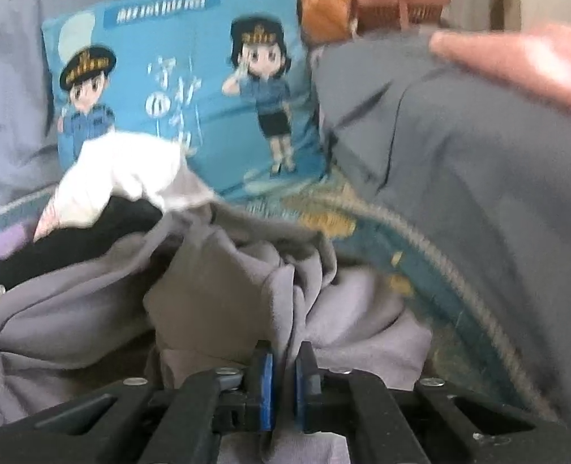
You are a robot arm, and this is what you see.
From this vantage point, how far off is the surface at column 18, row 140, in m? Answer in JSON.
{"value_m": 0.614}

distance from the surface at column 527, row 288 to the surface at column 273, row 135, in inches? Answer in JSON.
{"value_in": 16.0}

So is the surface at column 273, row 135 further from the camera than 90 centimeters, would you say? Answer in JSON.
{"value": false}

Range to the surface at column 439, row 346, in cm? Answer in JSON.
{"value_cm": 31.2}

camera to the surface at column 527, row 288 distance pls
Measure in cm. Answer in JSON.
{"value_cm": 24.3}

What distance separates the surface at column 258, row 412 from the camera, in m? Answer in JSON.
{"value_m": 0.090}

